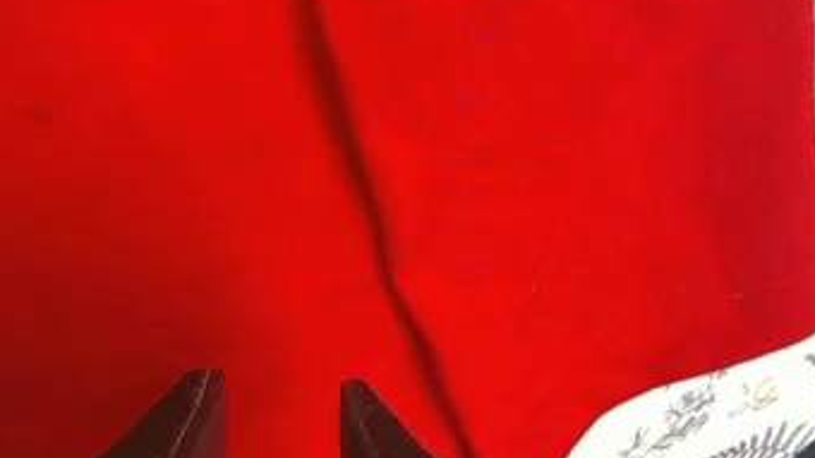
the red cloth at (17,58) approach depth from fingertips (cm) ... 3.1
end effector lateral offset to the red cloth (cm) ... left: 3.8
